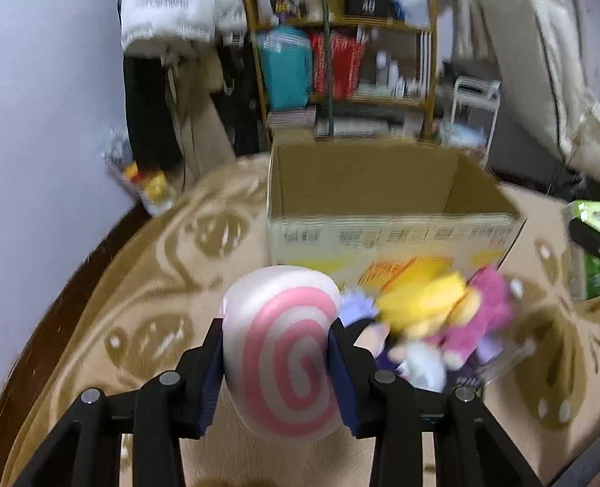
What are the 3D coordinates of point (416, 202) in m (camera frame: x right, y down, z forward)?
(0.161, -0.058, 0.354)

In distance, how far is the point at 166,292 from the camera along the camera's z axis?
302 mm

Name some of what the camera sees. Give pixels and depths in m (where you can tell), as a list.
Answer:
- wall (14, 164)
- open cardboard box (387, 214)
- round pink-and-white swirl cushion (285, 356): 0.092 m
- beige patterned rug (138, 320): 0.272 m

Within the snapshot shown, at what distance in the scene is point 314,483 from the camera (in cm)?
15.1

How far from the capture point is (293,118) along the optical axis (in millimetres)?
1012

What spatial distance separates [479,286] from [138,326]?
36.7 centimetres

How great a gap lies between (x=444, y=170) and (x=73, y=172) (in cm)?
113.0

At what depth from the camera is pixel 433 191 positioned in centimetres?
34.0

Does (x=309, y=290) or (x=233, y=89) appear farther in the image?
(x=233, y=89)

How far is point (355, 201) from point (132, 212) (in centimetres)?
113.8

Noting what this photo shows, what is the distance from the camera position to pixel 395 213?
36.8 cm

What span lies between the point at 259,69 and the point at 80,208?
880 millimetres

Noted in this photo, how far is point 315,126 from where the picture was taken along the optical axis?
3.458 feet

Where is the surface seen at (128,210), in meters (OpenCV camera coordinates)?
(-0.782, -0.161, 1.084)

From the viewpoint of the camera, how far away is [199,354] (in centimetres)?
8.1

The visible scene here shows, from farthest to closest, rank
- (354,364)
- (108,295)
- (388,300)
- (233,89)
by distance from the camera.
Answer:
(233,89), (108,295), (388,300), (354,364)

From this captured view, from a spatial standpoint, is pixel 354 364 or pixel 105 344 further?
pixel 105 344

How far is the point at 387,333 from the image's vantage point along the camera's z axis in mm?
195
